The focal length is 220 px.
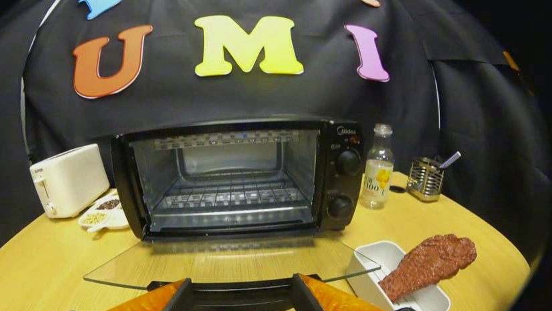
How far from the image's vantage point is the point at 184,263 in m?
0.230

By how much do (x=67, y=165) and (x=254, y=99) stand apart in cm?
52.0

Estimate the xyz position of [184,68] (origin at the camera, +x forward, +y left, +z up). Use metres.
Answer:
(0.535, 0.249, 0.301)

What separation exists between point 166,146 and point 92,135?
491 millimetres

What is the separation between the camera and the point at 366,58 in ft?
2.129

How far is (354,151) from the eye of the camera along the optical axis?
0.851 ft

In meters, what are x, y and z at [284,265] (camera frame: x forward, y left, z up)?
(0.239, -0.015, -0.158)

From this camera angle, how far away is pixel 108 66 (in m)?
0.461

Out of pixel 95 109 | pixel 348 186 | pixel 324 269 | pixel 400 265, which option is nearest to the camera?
pixel 400 265

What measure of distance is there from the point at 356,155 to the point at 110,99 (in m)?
0.653

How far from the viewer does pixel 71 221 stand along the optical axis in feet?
0.935

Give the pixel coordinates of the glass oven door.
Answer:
[227, 264]

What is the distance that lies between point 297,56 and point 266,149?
1.256ft

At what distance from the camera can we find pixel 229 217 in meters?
0.284

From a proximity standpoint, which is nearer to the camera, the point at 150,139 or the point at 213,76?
the point at 150,139

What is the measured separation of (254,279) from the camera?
0.212 metres

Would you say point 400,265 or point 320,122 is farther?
point 320,122

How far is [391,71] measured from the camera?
0.676 meters

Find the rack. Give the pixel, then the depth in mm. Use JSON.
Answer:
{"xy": [229, 196], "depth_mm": 346}
